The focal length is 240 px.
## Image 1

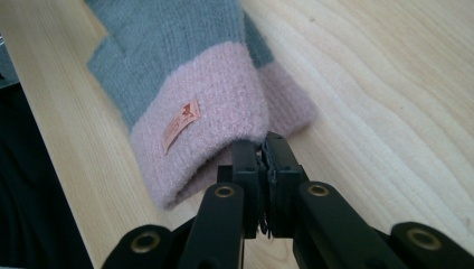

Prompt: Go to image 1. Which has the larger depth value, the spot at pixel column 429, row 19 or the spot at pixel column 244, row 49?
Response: The spot at pixel column 429, row 19

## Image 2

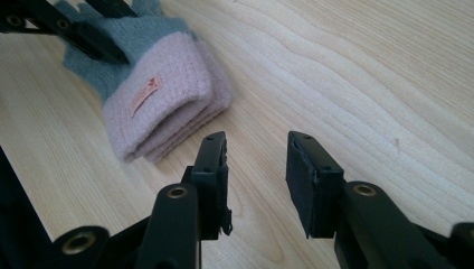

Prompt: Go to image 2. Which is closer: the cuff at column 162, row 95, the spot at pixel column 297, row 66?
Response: The cuff at column 162, row 95

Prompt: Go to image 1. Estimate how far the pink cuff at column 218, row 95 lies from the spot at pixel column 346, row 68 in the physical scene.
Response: 10.5 centimeters

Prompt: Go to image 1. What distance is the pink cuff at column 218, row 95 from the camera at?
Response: 12.1 centimeters

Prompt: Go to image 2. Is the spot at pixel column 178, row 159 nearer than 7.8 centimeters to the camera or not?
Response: No

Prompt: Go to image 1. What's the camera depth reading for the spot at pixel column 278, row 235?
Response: 8.0 centimeters

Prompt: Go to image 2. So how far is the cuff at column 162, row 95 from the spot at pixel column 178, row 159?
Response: 4.9 centimeters

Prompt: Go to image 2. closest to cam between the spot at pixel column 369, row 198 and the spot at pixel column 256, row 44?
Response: The spot at pixel column 369, row 198

